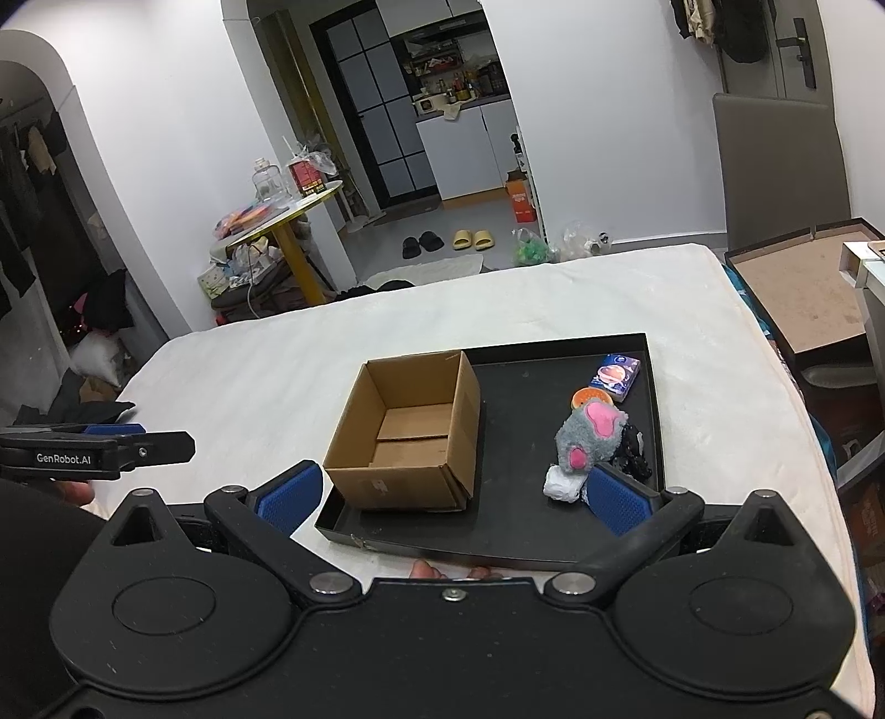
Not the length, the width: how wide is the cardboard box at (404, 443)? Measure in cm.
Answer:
The breadth of the cardboard box at (404, 443) is about 16.4 centimetres.
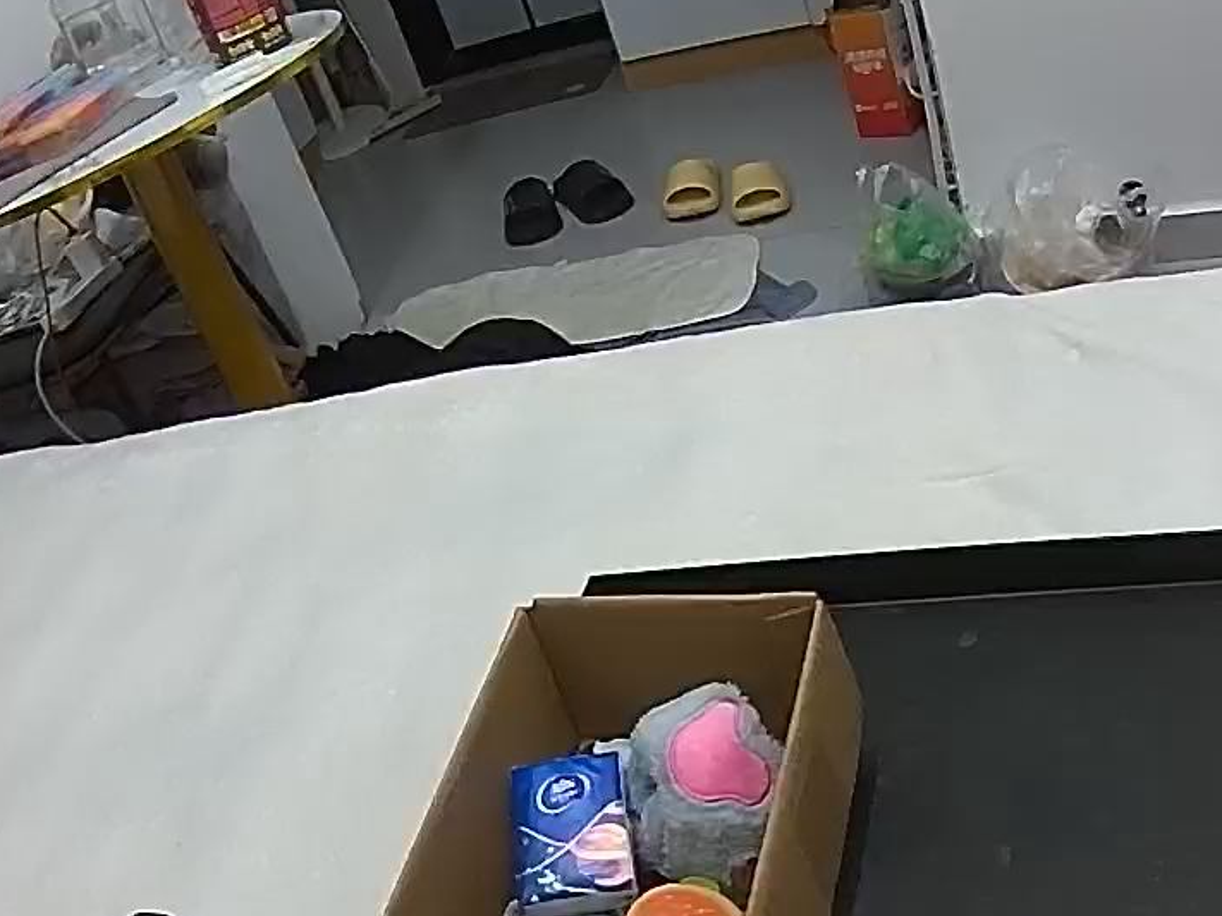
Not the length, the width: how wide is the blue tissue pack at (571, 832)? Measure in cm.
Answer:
The breadth of the blue tissue pack at (571, 832) is about 4.8 centimetres.
